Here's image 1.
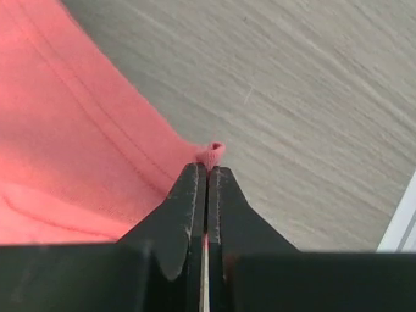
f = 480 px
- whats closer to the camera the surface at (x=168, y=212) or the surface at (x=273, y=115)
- the surface at (x=168, y=212)
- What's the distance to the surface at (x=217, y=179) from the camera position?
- 12.7cm
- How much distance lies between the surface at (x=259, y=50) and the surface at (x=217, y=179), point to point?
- 21.5cm
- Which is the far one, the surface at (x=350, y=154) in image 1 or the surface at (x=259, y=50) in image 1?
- the surface at (x=350, y=154) in image 1
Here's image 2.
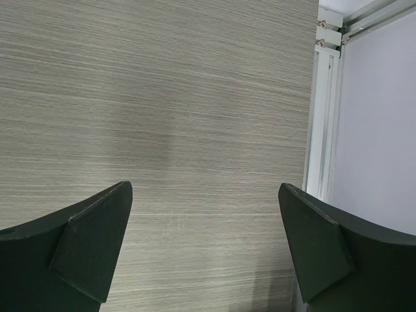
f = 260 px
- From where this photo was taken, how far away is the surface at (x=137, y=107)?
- 29.4cm
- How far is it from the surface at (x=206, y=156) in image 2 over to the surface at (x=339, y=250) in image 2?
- 24.8cm
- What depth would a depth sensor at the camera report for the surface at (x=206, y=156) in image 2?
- 32.2cm
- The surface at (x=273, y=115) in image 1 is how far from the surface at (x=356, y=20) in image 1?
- 10.0cm
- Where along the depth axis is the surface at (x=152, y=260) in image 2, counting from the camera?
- 30.5cm
